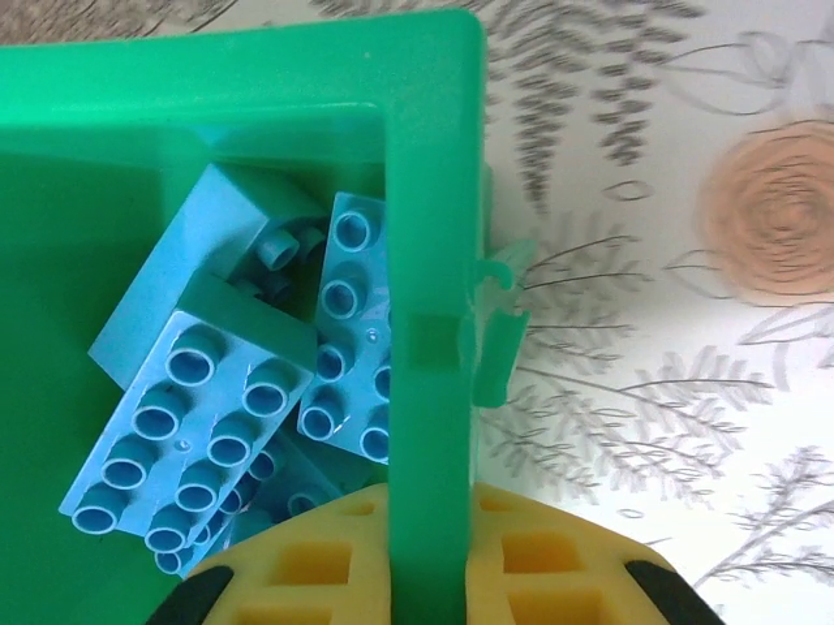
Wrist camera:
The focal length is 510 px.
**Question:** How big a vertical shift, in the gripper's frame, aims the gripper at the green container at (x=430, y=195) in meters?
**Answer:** Up: 0.060 meters

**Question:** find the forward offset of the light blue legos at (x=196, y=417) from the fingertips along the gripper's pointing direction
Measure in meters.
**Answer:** 0.019 meters

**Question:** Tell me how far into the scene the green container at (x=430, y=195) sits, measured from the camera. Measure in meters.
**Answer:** 0.055 meters

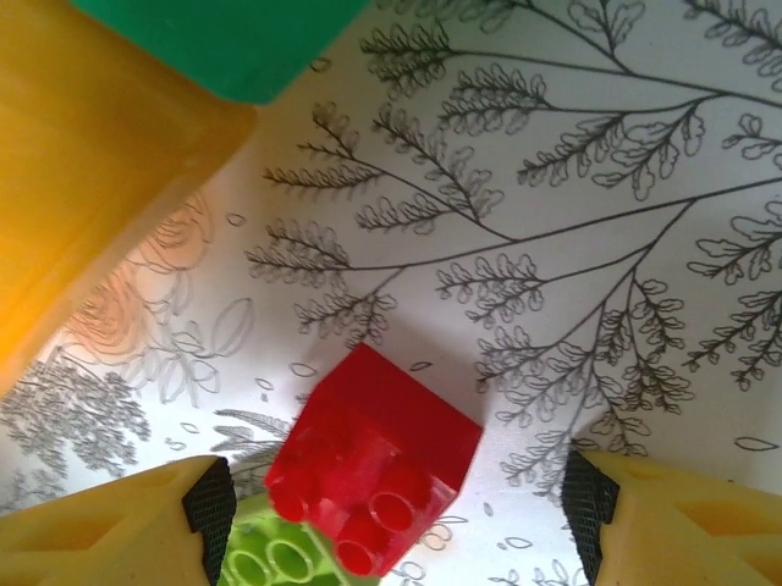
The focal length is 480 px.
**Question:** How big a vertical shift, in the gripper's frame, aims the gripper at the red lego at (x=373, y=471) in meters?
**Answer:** Up: 0.003 meters

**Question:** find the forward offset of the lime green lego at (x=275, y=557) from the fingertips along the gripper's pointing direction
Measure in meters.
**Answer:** 0.009 meters

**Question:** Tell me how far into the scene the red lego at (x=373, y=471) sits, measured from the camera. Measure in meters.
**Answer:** 0.090 meters

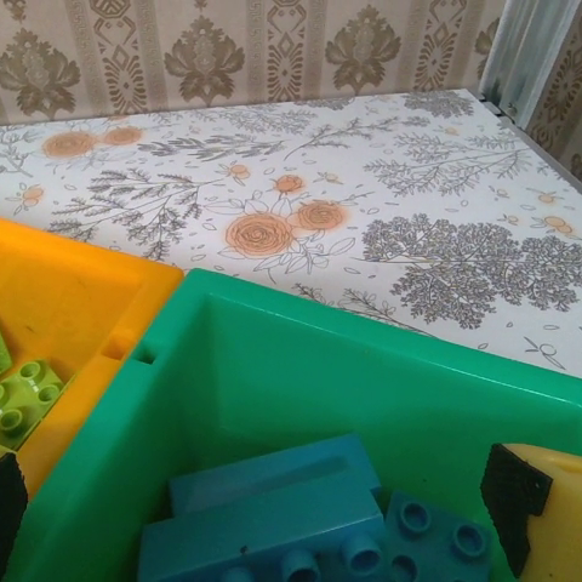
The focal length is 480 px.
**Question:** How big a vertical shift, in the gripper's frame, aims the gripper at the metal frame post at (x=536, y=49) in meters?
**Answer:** Up: 0.089 meters

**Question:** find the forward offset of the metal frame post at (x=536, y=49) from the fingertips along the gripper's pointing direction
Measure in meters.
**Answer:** 0.368 meters

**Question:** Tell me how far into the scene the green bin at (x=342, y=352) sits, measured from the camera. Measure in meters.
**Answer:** 0.130 meters

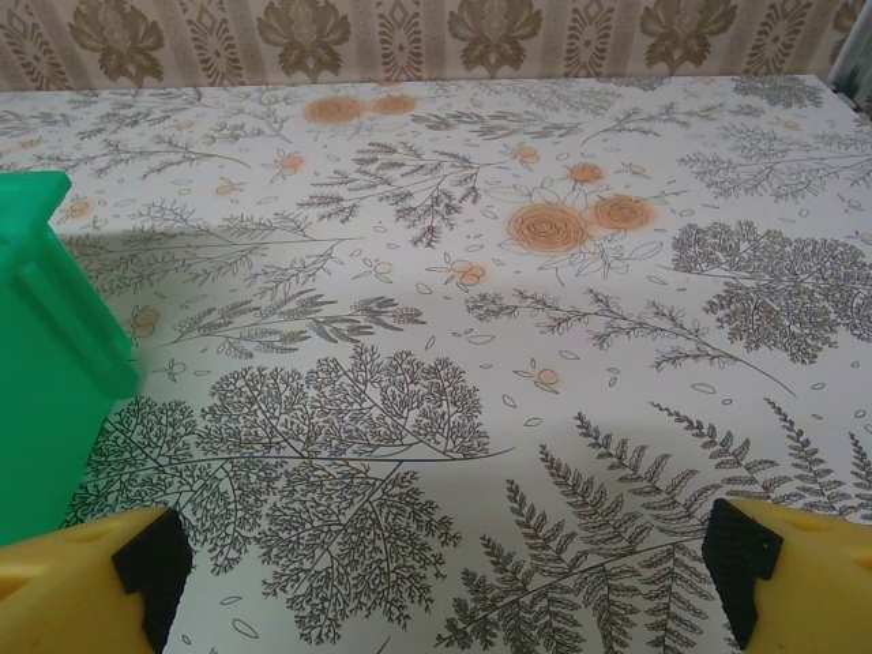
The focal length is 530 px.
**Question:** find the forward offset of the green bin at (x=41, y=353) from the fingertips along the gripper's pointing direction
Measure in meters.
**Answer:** 0.075 meters

